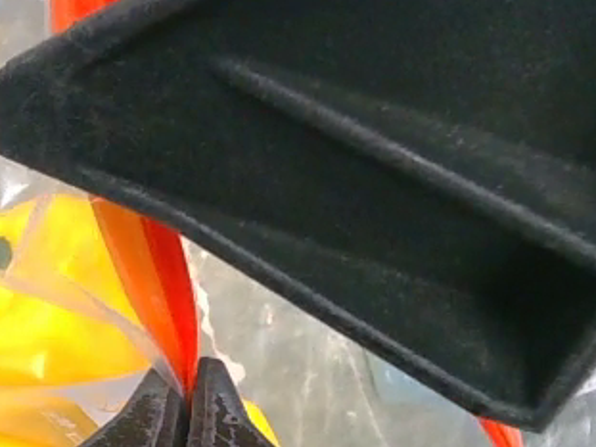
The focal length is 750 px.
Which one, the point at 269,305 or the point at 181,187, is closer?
the point at 181,187

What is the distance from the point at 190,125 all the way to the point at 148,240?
0.120ft

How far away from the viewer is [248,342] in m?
0.393

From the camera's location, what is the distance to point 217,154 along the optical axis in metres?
0.088

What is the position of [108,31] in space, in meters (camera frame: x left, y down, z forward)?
(0.021, -0.021, 0.084)

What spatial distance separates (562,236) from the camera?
75 mm

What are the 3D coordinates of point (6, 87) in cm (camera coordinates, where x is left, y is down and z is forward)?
(3.6, -1.7, 9.2)

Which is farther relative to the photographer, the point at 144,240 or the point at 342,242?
the point at 144,240

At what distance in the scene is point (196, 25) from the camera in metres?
0.080

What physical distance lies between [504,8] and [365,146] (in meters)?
0.018

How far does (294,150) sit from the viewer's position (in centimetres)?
8.5

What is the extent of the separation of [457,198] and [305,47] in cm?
2.2

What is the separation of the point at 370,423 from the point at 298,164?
35.6 cm

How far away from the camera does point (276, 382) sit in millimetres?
395

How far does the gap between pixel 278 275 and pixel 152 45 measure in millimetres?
30

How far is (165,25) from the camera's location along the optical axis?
8.1 centimetres

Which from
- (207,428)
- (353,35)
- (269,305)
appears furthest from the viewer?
(269,305)

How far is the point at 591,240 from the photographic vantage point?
2.93 inches

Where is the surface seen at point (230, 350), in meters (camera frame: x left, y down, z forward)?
(0.035, 0.066, 0.387)

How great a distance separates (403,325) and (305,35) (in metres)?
0.034

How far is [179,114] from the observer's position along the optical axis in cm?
8.6

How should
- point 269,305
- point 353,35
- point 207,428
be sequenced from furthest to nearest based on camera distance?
1. point 269,305
2. point 207,428
3. point 353,35
